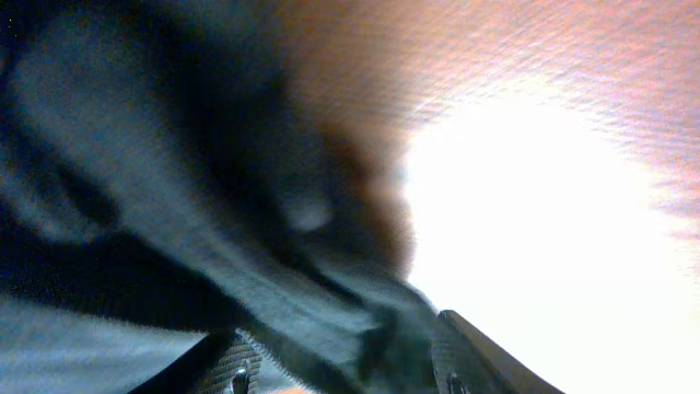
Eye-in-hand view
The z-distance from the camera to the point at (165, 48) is 3.4 in.
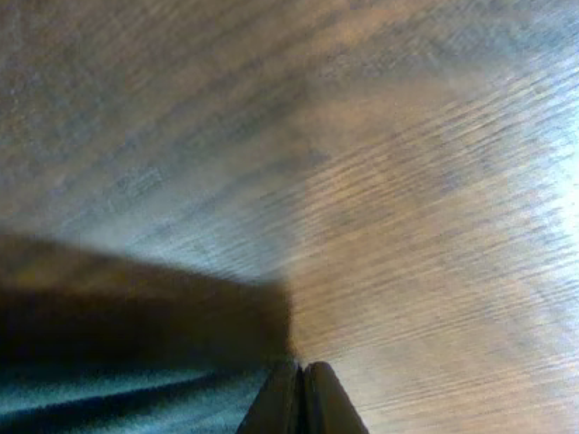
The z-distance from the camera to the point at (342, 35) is 3.0 in.
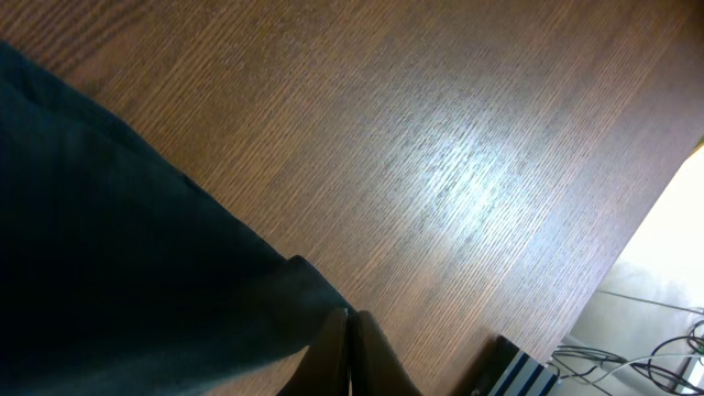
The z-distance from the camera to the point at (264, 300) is 8.8 in.
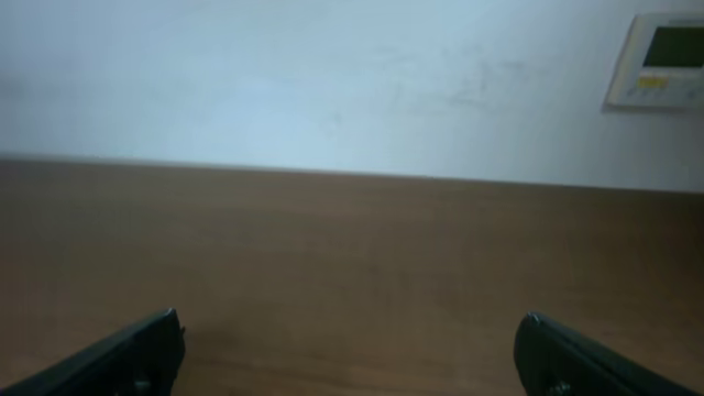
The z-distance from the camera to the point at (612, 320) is 13.4 in.
